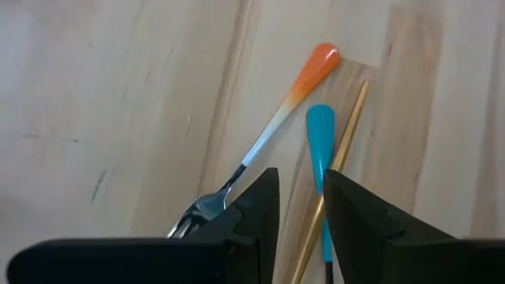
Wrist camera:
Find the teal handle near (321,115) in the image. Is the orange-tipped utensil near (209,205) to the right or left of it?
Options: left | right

left

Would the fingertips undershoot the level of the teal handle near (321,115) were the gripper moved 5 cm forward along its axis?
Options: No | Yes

Yes

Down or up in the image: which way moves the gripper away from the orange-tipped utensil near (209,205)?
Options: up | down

up

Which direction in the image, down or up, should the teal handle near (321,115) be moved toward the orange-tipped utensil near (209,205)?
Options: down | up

down

